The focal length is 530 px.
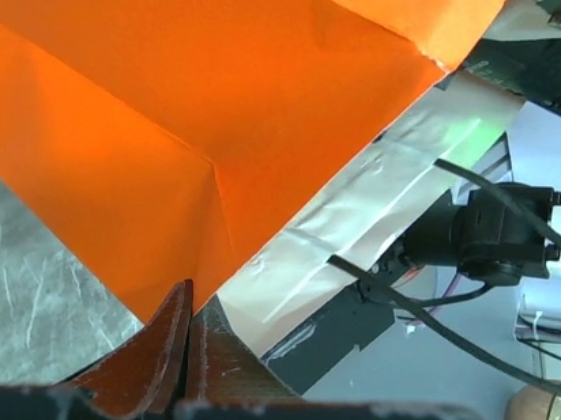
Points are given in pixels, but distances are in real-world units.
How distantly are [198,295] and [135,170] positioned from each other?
45mm

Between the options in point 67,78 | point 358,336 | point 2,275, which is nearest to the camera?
point 67,78

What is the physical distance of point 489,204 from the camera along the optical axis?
19.62 inches

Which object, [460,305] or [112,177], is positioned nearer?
[112,177]

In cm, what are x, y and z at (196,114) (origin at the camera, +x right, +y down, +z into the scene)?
(-2.2, -2.5, 13.9)

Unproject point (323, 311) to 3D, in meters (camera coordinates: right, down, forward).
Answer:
(0.038, 0.093, 0.487)

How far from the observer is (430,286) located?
2.069ft

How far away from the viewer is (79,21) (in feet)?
0.472

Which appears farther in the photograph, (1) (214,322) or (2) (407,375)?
(2) (407,375)

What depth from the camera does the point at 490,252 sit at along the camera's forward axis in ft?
1.583

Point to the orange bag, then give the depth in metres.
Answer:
(192, 65), 0.133 metres

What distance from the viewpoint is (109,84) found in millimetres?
149

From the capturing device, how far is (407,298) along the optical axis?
1.853 ft

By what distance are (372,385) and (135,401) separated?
1.687ft

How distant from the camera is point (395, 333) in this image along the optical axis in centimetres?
57.8

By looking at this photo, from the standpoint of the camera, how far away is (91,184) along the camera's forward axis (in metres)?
0.162

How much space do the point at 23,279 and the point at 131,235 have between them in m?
0.171

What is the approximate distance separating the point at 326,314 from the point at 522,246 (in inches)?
6.83
